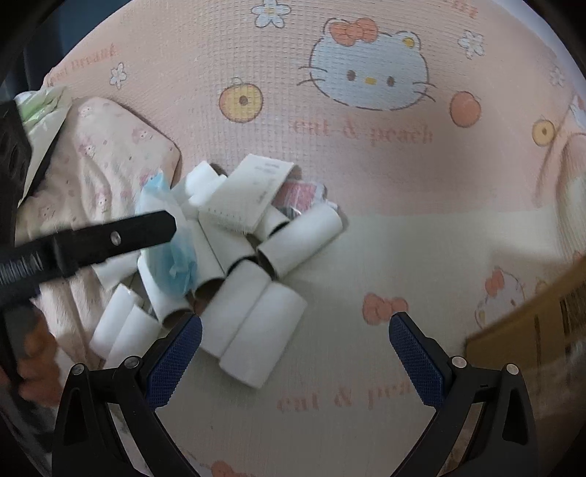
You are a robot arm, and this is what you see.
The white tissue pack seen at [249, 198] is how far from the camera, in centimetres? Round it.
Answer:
27 centimetres
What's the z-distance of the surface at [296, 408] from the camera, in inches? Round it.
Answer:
7 inches
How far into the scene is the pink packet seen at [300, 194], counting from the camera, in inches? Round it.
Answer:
12 inches
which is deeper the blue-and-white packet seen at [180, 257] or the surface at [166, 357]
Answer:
The blue-and-white packet seen at [180, 257]
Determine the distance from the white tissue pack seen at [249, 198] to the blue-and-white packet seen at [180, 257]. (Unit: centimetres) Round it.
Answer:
12 centimetres
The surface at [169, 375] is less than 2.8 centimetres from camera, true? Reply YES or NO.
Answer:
NO
